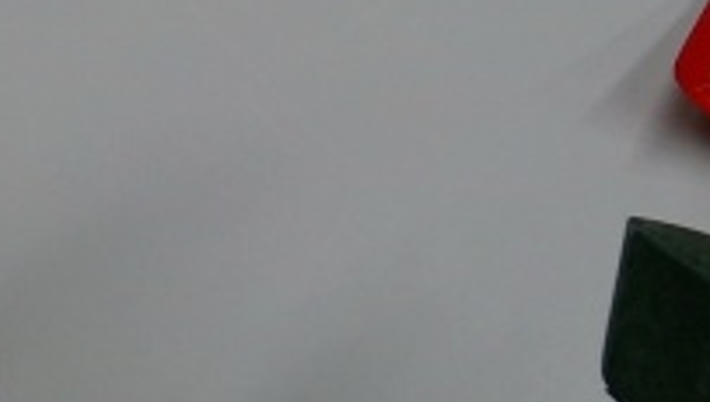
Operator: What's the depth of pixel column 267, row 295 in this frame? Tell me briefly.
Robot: Estimated at 18.3 centimetres.
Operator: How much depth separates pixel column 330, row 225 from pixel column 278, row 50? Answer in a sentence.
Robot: Pixel column 278, row 50 is farther by 4.4 centimetres.
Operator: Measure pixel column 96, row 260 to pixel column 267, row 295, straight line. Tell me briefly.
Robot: 4.5 centimetres or so.
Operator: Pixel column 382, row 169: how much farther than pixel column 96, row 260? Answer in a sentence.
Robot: That's about 2.9 centimetres.
